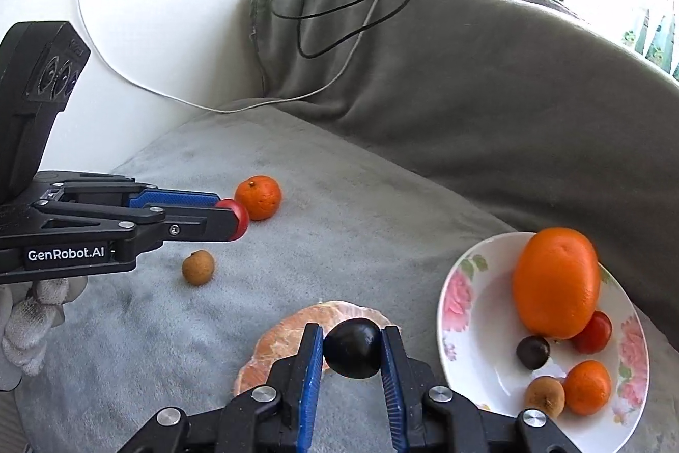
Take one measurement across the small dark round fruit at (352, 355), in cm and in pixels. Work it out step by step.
Real size ≈ 2.4 cm
Edges: (352, 318), (352, 377)
Apparent size = 377 - 318 = 59 px
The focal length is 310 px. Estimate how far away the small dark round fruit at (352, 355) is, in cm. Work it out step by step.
Depth = focal length · real size / apparent size = 310 · 2.4 / 59 = 12.6 cm
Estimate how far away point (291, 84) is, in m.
0.398
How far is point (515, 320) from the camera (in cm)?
20.0
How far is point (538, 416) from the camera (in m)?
0.063
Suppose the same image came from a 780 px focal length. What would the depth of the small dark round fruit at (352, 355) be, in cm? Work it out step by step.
Depth = focal length · real size / apparent size = 780 · 2.4 / 59 = 31.7 cm
